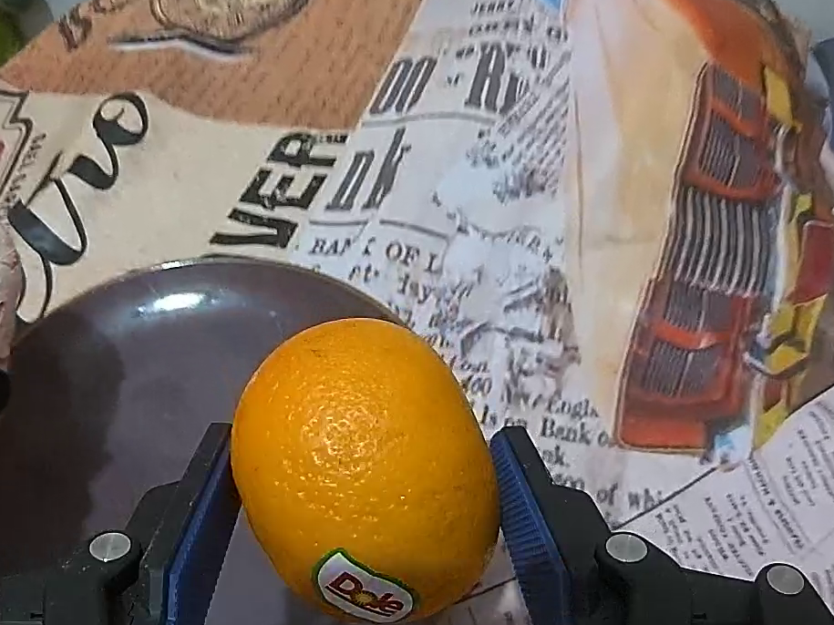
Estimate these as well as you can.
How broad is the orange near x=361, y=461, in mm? around 45 millimetres
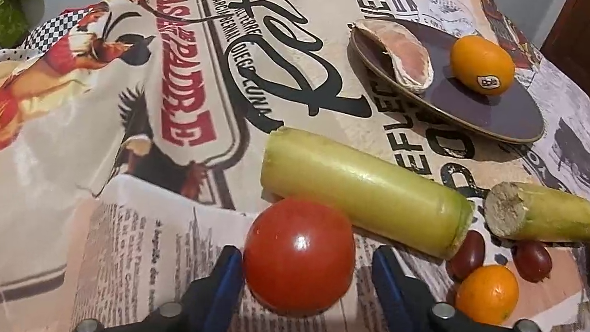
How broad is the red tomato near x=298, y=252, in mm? around 43 millimetres
